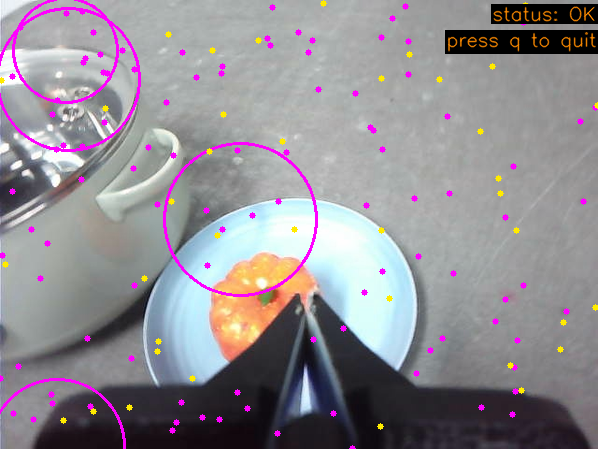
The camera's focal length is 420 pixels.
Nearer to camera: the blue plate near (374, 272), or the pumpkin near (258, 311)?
the pumpkin
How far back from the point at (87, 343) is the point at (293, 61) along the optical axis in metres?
0.253m
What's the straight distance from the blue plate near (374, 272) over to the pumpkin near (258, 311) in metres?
0.110m
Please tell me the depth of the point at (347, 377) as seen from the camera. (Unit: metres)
0.081m
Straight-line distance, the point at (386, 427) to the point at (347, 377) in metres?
0.029m
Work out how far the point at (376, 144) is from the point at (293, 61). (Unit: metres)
0.215m
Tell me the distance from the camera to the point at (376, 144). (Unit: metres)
0.452m
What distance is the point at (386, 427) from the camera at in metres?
0.053m
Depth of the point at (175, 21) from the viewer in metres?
0.716m
